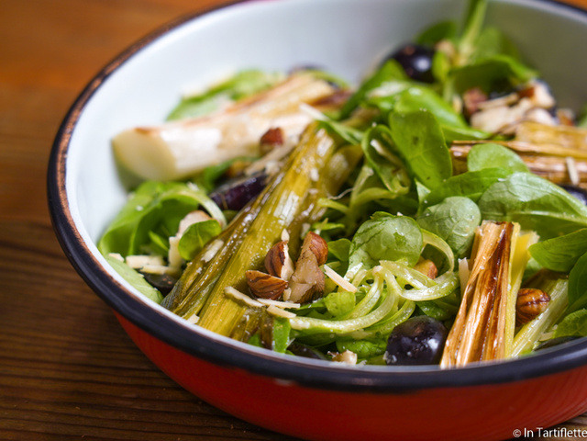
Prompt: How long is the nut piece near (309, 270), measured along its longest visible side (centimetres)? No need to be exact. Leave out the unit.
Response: 2

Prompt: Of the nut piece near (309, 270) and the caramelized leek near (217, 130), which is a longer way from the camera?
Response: caramelized leek

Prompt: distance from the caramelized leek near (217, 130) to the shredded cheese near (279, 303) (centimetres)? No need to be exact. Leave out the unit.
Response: 10

